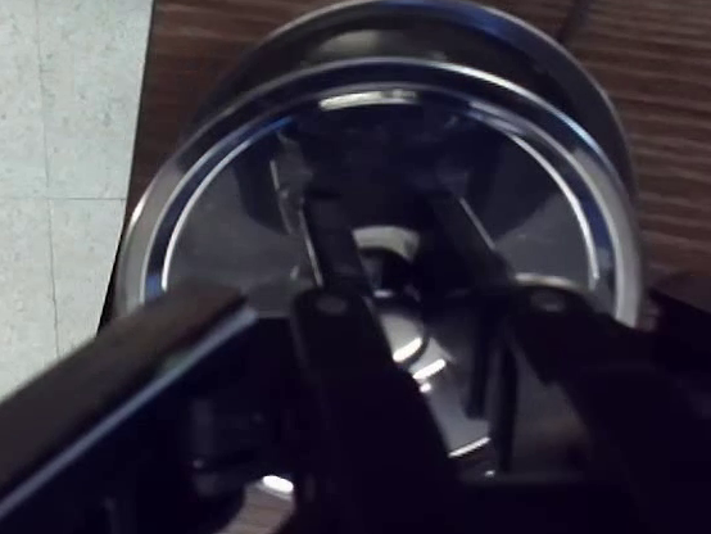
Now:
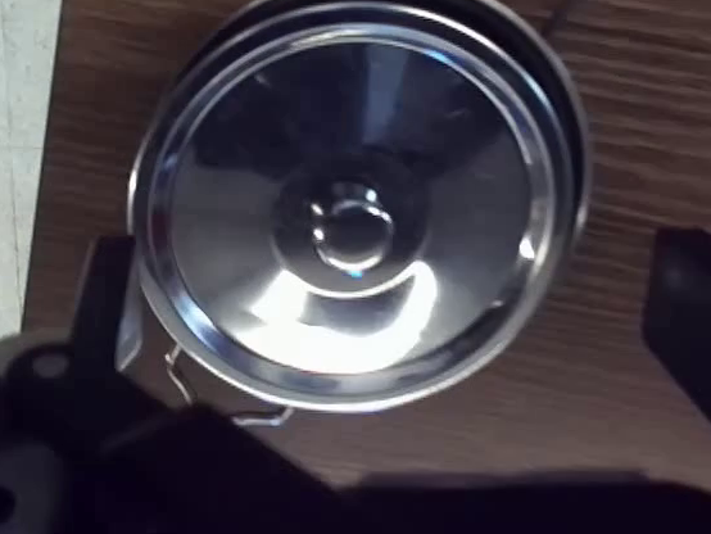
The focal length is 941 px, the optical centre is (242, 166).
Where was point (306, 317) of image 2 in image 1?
hidden
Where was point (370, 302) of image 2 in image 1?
hidden
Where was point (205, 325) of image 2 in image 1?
hidden
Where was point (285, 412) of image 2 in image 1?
hidden
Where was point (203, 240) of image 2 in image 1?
hidden
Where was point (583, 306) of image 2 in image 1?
hidden
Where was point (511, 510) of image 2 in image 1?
on the gripper
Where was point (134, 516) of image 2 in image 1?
on the gripper
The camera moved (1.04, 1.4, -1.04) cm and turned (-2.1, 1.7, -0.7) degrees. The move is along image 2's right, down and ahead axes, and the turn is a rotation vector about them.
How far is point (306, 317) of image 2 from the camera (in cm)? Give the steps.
Same point in image 1: hidden, so can't triangulate
Estimated depth: about 18.2 cm
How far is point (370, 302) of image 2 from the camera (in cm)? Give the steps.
Same point in image 1: hidden, so can't triangulate
Estimated depth: about 18.1 cm
